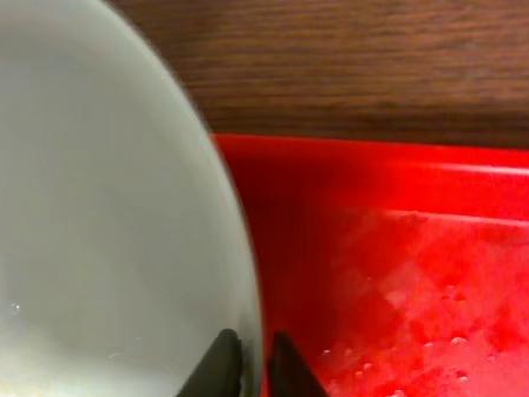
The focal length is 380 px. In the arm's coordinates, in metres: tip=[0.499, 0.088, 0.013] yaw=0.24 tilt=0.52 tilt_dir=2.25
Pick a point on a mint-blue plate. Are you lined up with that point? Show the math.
Mint-blue plate: at (33, 212)
Going straight down, the gripper lands at: (266, 329)
Gap right in the image: about -0.068 m
Gap up in the image: about 0.035 m
Image right, in the arm's axes = (cos(yaw), sin(yaw)) = (cos(0.24), sin(0.24)) = (0.971, 0.238)
Image up, in the arm's axes = (-sin(yaw), cos(yaw)) = (-0.238, 0.971)
Move = gap right * image right + gap up * image up = -0.068 * (0.971, 0.238) + 0.035 * (-0.238, 0.971) = (-0.074, 0.018) m
Goal = tip + move = (0.499, 0.088) + (-0.074, 0.018) = (0.425, 0.106) m
Distance to move = sqrt((-0.074)^2 + 0.018^2) = 0.076 m
Lined up (within 0.02 m)? 0.076 >= 0.02, so no
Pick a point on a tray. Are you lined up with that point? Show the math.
Tray: at (442, 258)
Going straight down, the gripper lands at: (266, 329)
Gap right in the image: about 0.049 m
Gap up in the image: about 0.022 m
Image right, in the arm's axes = (cos(yaw), sin(yaw)) = (cos(0.24), sin(0.24)) = (0.971, 0.238)
Image up, in the arm's axes = (-sin(yaw), cos(yaw)) = (-0.238, 0.971)
Move = gap right * image right + gap up * image up = 0.049 * (0.971, 0.238) + 0.022 * (-0.238, 0.971) = (0.042, 0.033) m
Goal = tip + move = (0.499, 0.088) + (0.042, 0.033) = (0.541, 0.121) m
Distance to move = sqrt(0.042^2 + 0.033^2) = 0.053 m
Lined up (within 0.02 m)? 0.053 >= 0.02, so no
